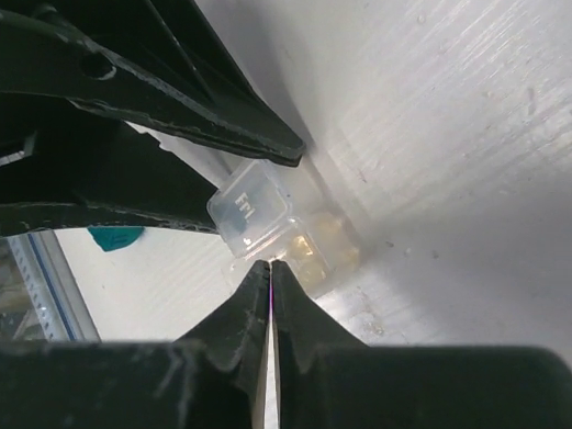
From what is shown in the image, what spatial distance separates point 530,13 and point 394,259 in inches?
3.37

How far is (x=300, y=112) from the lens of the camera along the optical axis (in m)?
0.173

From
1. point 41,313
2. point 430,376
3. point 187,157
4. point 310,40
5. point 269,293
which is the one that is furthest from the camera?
point 41,313

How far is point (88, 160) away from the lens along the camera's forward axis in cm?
16.8

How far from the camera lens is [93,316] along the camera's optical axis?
1.090 feet

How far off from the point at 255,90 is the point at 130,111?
6.9 centimetres

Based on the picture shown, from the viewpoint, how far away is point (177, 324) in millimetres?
256

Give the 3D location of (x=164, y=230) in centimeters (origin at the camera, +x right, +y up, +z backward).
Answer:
(-7.2, -1.0, -25.0)

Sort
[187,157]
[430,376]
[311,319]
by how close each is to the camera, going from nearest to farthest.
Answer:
[430,376] < [311,319] < [187,157]

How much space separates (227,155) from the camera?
204mm

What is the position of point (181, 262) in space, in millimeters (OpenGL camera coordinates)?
(-60, -28, -243)

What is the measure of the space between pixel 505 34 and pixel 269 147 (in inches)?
3.20

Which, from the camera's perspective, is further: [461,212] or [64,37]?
[461,212]

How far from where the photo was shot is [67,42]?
108mm

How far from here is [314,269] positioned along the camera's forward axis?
162 mm

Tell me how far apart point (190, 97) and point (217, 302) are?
0.120 m

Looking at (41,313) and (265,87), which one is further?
(41,313)

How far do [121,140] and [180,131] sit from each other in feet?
0.189

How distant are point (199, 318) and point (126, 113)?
0.143m

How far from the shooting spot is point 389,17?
143mm

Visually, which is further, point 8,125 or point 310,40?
point 310,40

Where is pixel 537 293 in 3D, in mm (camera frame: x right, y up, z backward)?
(75, -24, -128)

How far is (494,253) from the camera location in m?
0.134
